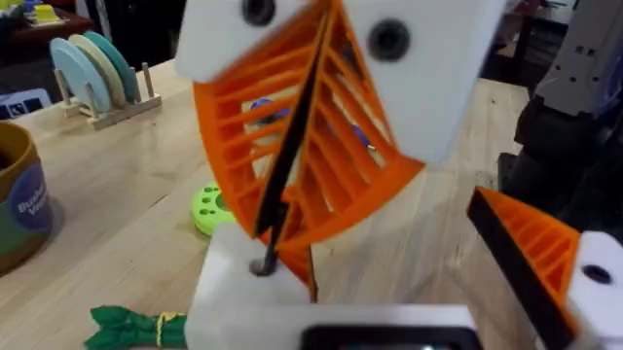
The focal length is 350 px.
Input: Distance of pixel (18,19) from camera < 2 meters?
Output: yes
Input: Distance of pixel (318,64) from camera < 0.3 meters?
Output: yes
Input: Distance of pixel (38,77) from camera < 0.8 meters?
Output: no
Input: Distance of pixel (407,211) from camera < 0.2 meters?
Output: no
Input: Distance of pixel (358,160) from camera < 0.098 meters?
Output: no
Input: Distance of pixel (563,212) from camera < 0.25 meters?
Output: no
